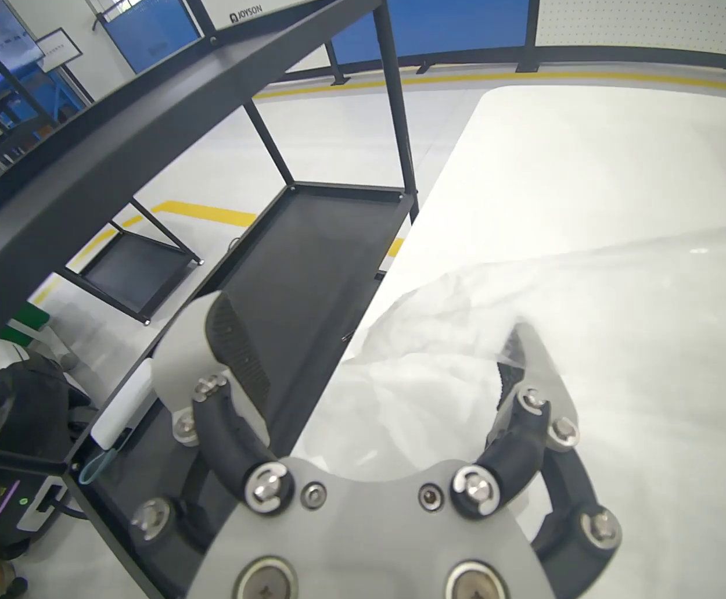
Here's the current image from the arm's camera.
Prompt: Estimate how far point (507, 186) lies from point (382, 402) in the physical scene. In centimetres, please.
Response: ~19.4 centimetres.

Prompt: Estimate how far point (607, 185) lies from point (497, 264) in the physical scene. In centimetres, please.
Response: ~11.6 centimetres.

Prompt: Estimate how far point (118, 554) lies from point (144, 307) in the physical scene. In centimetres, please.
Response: ~110.2 centimetres.

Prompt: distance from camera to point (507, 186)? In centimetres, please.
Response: ~22.0 centimetres.

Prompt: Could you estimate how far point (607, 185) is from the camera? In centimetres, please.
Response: ~19.5 centimetres.

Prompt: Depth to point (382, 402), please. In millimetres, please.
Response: ~154 millimetres.

